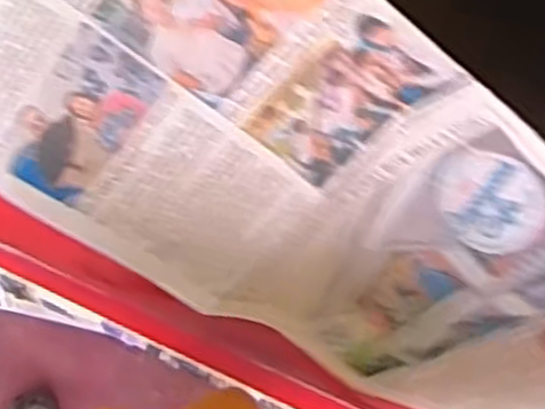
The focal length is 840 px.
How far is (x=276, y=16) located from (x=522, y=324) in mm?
169

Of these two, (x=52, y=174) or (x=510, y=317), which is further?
(x=510, y=317)

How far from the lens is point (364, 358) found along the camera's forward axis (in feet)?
1.361

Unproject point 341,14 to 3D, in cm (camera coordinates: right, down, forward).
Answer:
(2.5, -6.9, 30.3)

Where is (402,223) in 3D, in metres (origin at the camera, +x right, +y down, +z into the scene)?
(0.052, 0.006, 0.362)

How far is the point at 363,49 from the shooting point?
31.2 centimetres

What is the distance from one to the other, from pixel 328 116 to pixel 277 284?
0.086 meters

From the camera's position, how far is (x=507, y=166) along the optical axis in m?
0.325

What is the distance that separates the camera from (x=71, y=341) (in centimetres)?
141.4

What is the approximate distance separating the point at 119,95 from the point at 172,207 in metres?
0.054

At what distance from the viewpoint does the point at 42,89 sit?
31.0 centimetres

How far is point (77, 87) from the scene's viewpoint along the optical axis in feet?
1.028

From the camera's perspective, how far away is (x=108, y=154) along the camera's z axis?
1.073 ft

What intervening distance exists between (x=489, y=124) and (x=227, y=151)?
0.326ft

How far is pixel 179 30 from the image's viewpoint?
1.032ft

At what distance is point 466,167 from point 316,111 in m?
0.060

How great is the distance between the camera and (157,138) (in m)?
0.329

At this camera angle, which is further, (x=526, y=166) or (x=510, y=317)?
(x=510, y=317)

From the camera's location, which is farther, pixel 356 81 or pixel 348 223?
pixel 348 223

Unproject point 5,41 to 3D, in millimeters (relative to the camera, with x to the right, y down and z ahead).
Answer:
(-100, -61, 300)

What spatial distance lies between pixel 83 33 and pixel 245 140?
78mm
